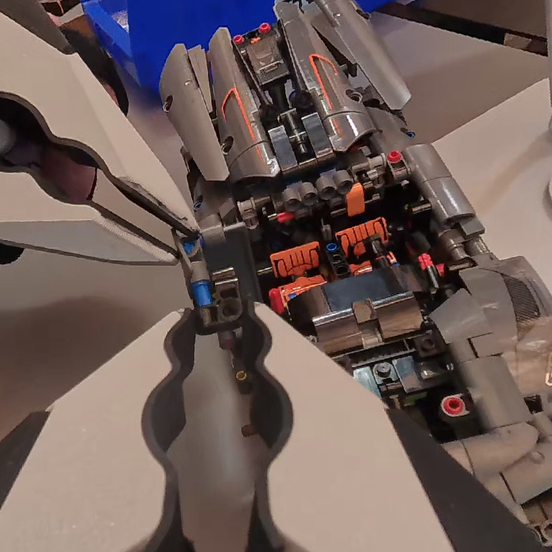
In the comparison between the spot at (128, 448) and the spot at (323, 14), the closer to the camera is the spot at (128, 448).
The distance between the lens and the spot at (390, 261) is 235 millimeters.
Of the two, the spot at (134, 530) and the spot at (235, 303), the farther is the spot at (235, 303).
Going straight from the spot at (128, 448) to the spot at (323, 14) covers 277 millimeters.
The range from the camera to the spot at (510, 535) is 70 millimeters.
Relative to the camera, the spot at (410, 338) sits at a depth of 202 millimeters.
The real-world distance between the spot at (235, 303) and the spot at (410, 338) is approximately 84 millimeters.
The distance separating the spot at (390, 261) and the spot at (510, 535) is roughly 170 millimeters.
